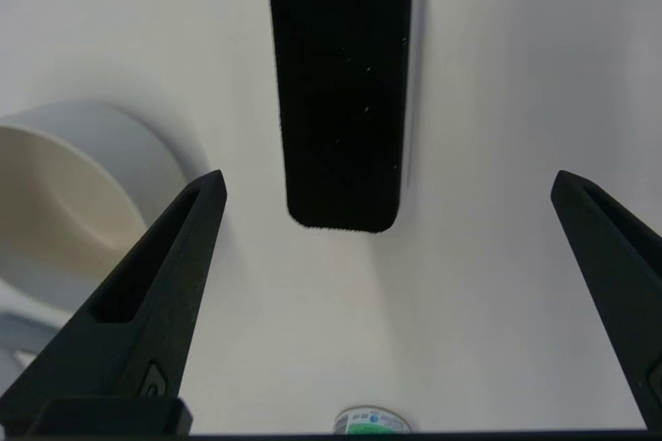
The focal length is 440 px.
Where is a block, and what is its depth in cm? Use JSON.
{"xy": [342, 91], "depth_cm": 21.3}
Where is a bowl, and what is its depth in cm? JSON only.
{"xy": [39, 206], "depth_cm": 26.1}
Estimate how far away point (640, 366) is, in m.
0.084
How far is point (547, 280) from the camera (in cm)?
27.0
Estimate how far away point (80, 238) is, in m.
0.276
